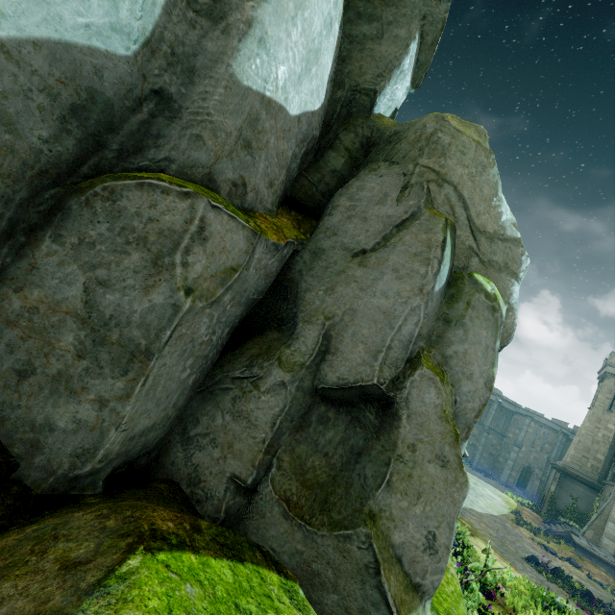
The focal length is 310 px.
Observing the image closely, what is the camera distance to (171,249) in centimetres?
338

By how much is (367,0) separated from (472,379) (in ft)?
27.5

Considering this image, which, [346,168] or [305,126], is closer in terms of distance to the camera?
[305,126]

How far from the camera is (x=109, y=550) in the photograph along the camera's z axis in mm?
2178

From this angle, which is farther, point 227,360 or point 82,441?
point 227,360

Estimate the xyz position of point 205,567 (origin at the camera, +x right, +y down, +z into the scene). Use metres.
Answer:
(-0.74, 1.87, 2.22)

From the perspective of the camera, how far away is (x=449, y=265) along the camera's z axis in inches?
193

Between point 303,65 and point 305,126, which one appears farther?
point 305,126

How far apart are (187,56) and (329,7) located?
3.38 meters

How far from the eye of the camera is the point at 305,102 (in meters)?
5.71

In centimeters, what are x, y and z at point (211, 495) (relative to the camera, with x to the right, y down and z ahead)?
(-127, 249, 407)

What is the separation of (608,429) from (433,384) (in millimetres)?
35771

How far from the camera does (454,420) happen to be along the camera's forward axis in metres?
4.34

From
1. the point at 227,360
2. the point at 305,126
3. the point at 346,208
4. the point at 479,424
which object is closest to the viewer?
the point at 227,360

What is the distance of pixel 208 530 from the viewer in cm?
259

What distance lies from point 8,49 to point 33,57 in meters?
0.17

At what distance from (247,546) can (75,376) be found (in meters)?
2.34

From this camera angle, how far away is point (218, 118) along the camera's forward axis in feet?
13.0

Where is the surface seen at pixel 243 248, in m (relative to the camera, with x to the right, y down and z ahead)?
(-0.84, -0.78, 4.05)

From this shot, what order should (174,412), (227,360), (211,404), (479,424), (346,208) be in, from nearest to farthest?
(174,412) → (211,404) → (227,360) → (346,208) → (479,424)

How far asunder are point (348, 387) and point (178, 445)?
260cm

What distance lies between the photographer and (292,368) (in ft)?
14.3

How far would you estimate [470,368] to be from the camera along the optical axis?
14.6 ft
